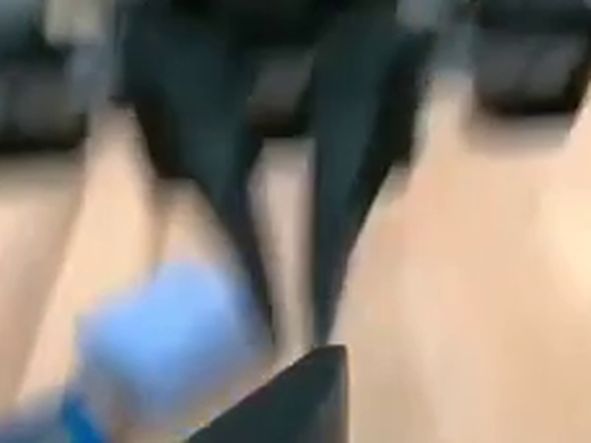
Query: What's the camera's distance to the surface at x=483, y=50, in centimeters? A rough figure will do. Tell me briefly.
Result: The distance from the camera to the surface at x=483, y=50 is 23 centimeters.
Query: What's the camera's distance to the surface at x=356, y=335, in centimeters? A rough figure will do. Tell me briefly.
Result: The distance from the camera to the surface at x=356, y=335 is 36 centimeters.
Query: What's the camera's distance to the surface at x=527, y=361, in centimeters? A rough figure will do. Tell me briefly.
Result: The distance from the camera to the surface at x=527, y=361 is 33 centimeters.
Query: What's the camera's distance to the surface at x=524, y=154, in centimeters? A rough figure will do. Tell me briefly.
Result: The distance from the camera to the surface at x=524, y=154 is 48 centimeters.
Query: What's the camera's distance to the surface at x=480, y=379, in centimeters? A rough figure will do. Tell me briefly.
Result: The distance from the camera to the surface at x=480, y=379 is 32 centimeters.
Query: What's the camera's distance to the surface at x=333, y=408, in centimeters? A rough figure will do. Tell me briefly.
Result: The distance from the camera to the surface at x=333, y=408 is 9 centimeters.
